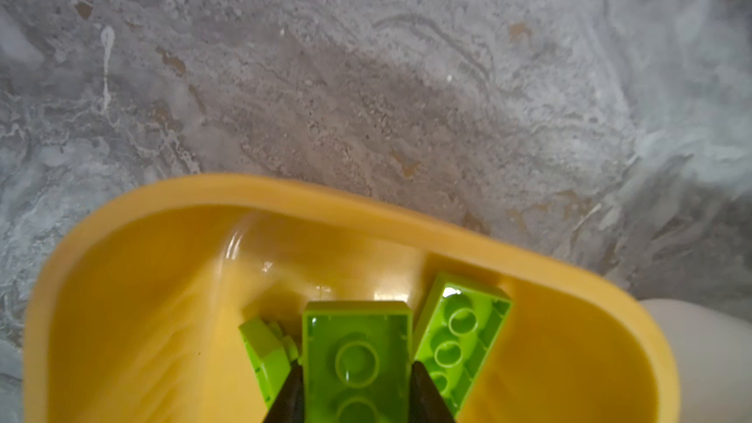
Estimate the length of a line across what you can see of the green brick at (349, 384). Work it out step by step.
Real size: about 3.0 cm
Opposite edges: (305, 384), (409, 384)
Apparent size = 409 - 305 = 104 px
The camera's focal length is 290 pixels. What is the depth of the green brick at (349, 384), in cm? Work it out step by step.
Distance = focal length * real size / apparent size = 290 * 3.0 / 104 = 8.4 cm
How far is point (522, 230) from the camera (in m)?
0.131
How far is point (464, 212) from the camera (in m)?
0.129
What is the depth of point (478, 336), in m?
0.128
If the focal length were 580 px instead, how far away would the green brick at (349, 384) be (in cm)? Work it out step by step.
Distance = focal length * real size / apparent size = 580 * 3.0 / 104 = 16.7 cm
